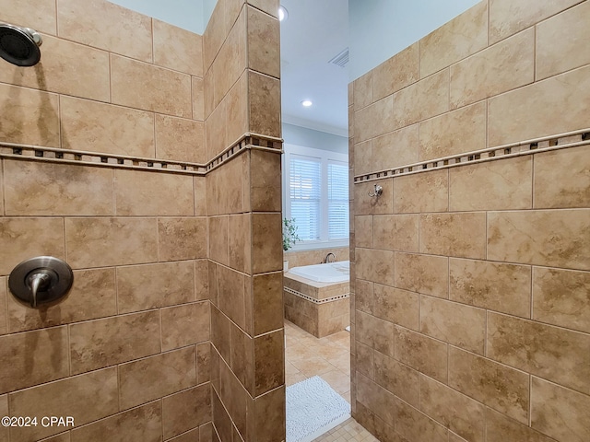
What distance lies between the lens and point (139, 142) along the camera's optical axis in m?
1.04

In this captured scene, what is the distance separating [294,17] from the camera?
192 cm

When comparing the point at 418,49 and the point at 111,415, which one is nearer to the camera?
the point at 111,415

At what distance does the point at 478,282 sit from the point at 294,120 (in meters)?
3.62

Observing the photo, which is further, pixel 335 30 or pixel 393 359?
pixel 335 30

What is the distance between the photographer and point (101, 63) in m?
0.97

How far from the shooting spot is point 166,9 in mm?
1098

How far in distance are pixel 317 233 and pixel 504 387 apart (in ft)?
11.3

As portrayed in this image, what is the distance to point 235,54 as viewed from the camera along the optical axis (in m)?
0.89

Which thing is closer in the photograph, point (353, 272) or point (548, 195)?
point (548, 195)

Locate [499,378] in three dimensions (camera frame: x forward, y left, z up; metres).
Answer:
(0.99, -0.81, -0.63)

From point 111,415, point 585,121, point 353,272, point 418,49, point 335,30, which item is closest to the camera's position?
point 585,121

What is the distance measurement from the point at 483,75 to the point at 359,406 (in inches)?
76.9

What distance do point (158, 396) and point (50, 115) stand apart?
120 centimetres

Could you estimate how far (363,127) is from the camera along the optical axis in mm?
1553

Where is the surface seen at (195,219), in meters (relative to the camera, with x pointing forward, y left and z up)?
(1.18, 0.47, 0.01)

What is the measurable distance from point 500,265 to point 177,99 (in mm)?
1533

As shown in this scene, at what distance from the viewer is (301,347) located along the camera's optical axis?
2713 millimetres

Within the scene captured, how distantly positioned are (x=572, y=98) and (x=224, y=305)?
1.43 m

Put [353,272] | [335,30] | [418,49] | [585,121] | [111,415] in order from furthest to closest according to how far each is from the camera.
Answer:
[335,30] > [353,272] > [418,49] > [111,415] > [585,121]

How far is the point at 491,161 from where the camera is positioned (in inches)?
39.3

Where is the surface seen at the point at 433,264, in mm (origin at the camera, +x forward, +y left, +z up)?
(1210, -674, -213)

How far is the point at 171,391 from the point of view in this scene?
1117 mm
